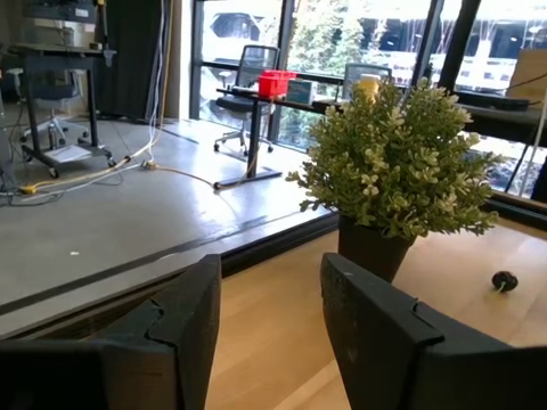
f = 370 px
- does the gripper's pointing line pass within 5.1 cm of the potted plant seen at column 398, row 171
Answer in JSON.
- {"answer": false}
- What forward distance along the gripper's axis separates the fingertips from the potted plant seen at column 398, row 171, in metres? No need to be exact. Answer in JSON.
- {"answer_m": 0.21}
